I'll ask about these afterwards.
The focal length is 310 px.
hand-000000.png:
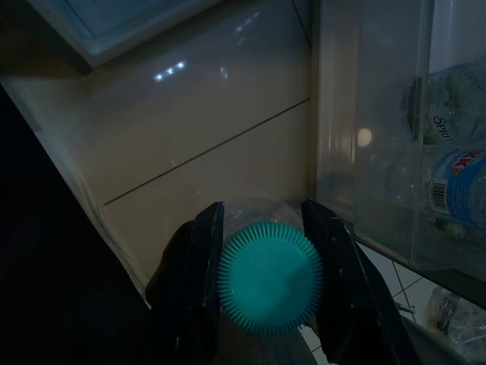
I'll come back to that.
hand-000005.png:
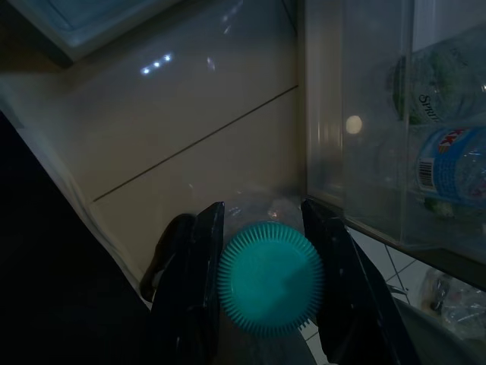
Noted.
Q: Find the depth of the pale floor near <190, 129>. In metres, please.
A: About 0.653 m.
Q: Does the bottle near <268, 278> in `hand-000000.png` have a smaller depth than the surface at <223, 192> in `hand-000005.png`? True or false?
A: True.
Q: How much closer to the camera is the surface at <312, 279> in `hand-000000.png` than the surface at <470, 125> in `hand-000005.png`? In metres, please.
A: 0.175 m.
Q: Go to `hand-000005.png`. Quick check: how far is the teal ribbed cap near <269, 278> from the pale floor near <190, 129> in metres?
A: About 0.601 m.
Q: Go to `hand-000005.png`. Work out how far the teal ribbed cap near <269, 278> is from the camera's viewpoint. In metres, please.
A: About 0.079 m.
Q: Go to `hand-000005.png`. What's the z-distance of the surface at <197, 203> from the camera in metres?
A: About 0.682 m.
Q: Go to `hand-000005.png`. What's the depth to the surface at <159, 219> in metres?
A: About 0.668 m.
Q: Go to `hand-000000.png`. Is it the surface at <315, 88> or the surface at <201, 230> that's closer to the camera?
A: The surface at <201, 230>.
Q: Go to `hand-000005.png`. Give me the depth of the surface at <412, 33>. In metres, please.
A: About 0.290 m.
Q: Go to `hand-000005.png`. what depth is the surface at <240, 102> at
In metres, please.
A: About 0.669 m.
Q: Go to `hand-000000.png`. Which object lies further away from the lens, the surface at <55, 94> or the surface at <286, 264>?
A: The surface at <55, 94>.
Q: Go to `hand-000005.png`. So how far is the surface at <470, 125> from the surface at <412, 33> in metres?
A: About 0.104 m.
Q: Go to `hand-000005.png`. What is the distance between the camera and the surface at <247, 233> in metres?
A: About 0.081 m.
